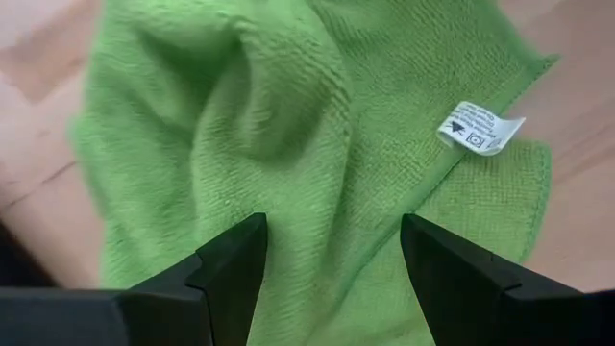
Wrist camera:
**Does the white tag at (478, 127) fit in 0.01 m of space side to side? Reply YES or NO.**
NO

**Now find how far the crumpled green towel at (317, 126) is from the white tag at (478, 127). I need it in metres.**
approx 0.064 m

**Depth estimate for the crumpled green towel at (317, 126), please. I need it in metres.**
It's roughly 0.104 m from the lens.

